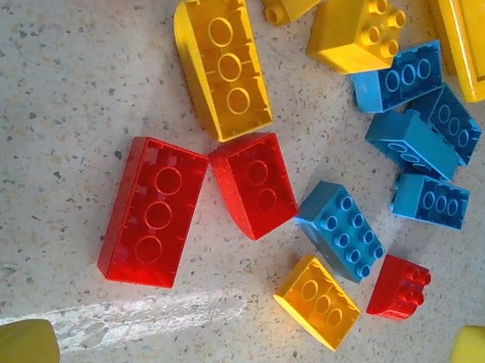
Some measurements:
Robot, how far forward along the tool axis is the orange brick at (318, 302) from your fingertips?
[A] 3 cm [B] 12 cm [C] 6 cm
[B]
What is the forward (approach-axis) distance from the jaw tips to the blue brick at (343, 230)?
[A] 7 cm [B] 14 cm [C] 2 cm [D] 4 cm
[B]
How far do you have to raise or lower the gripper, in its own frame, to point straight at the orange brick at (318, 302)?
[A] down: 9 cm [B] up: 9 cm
[A]
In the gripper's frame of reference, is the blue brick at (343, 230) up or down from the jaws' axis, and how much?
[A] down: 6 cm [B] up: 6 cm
[A]
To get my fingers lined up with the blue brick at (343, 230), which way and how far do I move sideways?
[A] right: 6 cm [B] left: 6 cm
[A]
